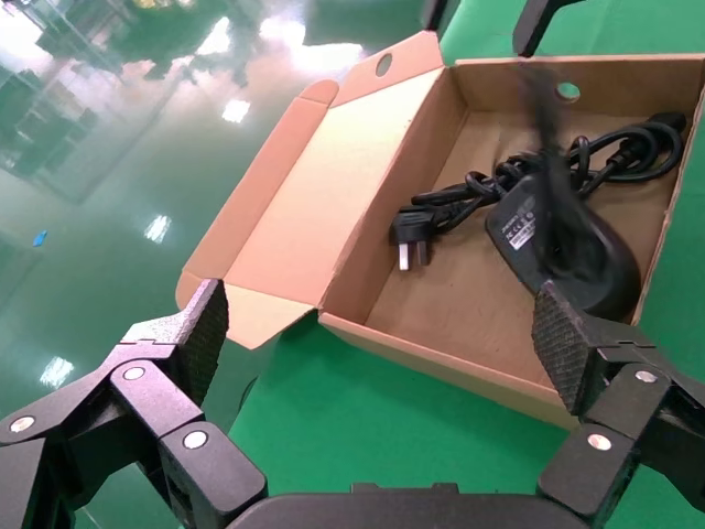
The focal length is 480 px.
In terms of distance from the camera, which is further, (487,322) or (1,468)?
(487,322)

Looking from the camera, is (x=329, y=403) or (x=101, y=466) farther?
(x=329, y=403)

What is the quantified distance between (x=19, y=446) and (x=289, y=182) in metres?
0.388

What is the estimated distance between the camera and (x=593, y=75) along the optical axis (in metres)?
0.325

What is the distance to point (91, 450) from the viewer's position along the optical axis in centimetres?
9.7

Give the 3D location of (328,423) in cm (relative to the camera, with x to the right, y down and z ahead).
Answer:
(-1.6, 11.0, 32.8)

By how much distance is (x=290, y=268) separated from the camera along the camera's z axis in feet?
1.213

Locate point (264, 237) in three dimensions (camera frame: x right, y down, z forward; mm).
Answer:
(-77, -24, 424)

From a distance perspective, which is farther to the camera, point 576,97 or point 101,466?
point 576,97

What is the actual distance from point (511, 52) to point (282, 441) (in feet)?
1.227

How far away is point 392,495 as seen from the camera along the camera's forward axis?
7.1 cm

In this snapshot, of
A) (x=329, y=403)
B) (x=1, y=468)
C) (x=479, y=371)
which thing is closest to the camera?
(x=1, y=468)

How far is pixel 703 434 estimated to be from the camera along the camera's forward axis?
3.69 inches

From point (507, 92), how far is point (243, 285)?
0.260m

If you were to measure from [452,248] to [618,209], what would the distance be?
11.0cm

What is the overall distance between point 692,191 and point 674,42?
13.4 centimetres

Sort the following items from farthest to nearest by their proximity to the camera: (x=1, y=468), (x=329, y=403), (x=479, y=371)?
(x=329, y=403) > (x=479, y=371) > (x=1, y=468)

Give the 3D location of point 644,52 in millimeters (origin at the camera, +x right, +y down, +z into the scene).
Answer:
(221, -161, 362)

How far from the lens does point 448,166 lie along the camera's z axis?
15.34 inches

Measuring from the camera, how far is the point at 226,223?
1.480 ft

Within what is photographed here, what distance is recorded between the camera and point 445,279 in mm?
340

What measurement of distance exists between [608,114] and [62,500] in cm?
38.2

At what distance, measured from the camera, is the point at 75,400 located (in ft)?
0.322
